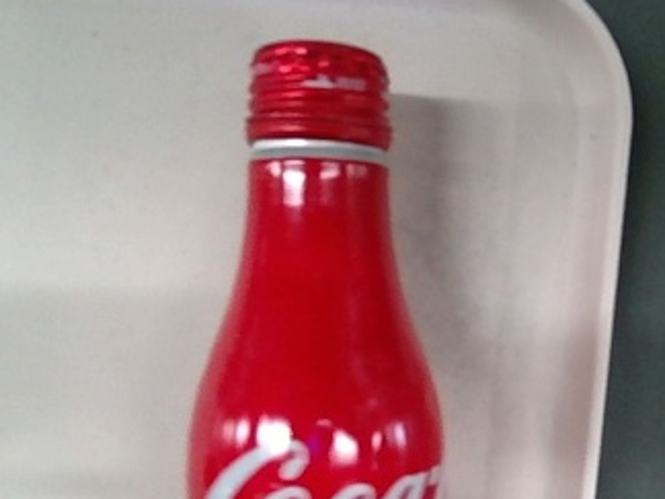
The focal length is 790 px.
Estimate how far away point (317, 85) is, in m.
0.143
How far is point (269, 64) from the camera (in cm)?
14.5
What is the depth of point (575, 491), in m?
0.194
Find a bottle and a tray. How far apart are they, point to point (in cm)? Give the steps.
Bottle: at (315, 430), depth ≈ 13.6 cm
Tray: at (5, 101), depth ≈ 18.6 cm
Offset in the image plane ≈ 10.8 cm
Depth offset = 18.6 - 13.6 = 5.0 cm
Total distance = √(offset in the image plane² + depth offset²) = √(10.8² + 5.0²) = 11.9 cm
